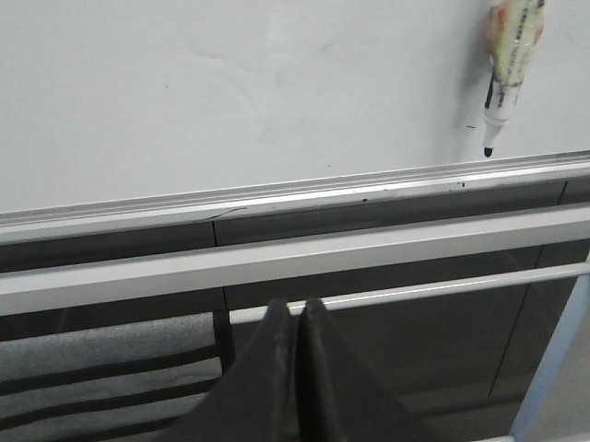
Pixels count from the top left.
Q1. Starting from the current fingertip position, how should the arm move in the gripper frame to reach the marker at (517, 22)? (Unit: cm) A rough figure will do.
A1. right: 11 centimetres; up: 8 centimetres; forward: 13 centimetres

